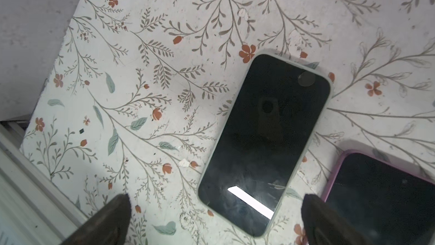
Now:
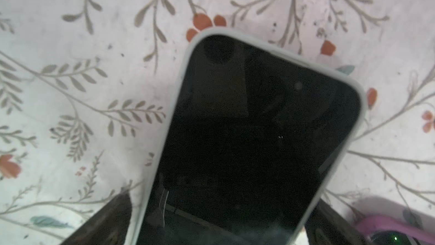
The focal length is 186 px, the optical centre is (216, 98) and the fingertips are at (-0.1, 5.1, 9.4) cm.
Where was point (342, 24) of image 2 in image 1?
[308, 44]
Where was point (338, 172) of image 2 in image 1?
[322, 121]
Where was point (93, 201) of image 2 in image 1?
[189, 134]
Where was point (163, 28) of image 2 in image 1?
[229, 51]
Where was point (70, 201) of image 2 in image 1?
[179, 133]
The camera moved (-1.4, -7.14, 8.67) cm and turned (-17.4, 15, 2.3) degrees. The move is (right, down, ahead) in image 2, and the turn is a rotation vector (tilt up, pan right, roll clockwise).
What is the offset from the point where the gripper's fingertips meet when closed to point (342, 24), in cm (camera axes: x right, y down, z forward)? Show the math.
Same point in image 1: (308, 44)
Lens distortion: small
Without the rotation = (308, 44) rotated by (17.4, -15, -2.3) degrees = (258, -20)
Shift in x = 258 − 342 = -84 px
Pixels from centre = 258 − 216 = 42 px
Depth = (focal length × move right − pixels from centre × move ahead) / shift = (186 × (-1.4) − 42 × 8.67) / (-84) = (-260.4 − 364.14) / (-84) = -624.54 / (-84) = 7.4 cm
Right of the camera ≈ 5.1 cm
Down from the camera ≈ -2.8 cm
From the fingertips = (right, down, depth) − fingertips = (5.1, -2.8, 7.4) − (-0.1, 5.1, 9.4) = (5.2, -7.9, -2.0) cm
Between the fingers? no
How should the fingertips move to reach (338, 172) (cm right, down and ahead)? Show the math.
Same point in image 1: (322, 121)
Lens distortion: small
Without the rotation = (322, 121) rotated by (17.4, -15, -2.3) degrees = (265, 61)
Shift in y = 61 − 172 = -111 px
Pixels from centre = 61 − 98 = -37 px
Depth = (focal length × move down − pixels from centre × move ahead) / shift = (186 × (-7.14) − (-37) × 8.67) / (-111) = (-1328.04 − (-320.79)) / (-111) = -1007.25 / (-111) = 9.1 cm
Right of the camera ≈ 6.0 cm
Down from the camera ≈ 3.4 cm
From the fingertips = (right, down, depth) − fingertips = (6.0, 3.4, 9.1) − (-0.1, 5.1, 9.4) = (6.1, -1.7, -0.3) cm
Between the fingers? no
